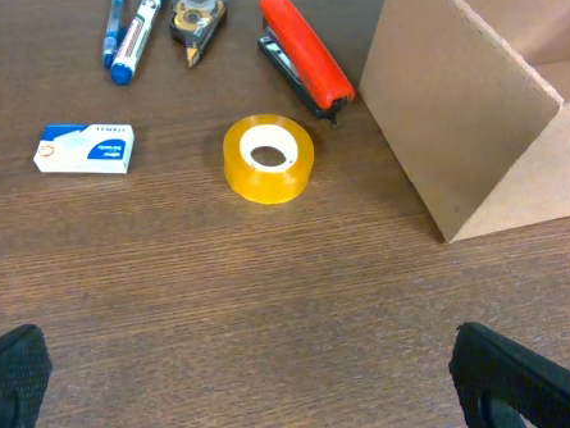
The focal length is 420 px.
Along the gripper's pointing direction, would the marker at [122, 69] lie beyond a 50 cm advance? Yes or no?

No

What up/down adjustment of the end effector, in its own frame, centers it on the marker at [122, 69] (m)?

0.026 m up

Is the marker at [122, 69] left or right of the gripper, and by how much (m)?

0.093 m to the left

